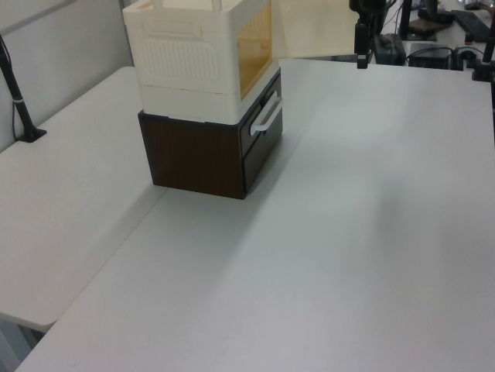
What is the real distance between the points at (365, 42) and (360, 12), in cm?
6.1
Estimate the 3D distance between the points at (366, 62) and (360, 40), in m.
0.064
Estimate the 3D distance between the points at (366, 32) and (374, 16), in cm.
7.7
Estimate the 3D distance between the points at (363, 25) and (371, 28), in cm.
4.5
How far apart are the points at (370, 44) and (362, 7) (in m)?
0.142
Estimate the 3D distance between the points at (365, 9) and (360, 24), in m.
0.033
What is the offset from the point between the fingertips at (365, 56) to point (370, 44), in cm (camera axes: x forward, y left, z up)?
2.2, -1.8, 3.4
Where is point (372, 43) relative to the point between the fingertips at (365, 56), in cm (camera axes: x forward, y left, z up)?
1.8, -2.0, 3.7
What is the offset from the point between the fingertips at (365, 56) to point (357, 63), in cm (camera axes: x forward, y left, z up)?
-3.7, 2.6, -2.3
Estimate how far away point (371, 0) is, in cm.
94.0
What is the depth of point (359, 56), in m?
1.002
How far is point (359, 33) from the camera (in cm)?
95.7
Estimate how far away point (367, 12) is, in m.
0.956
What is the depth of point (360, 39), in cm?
96.3
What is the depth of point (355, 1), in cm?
95.4
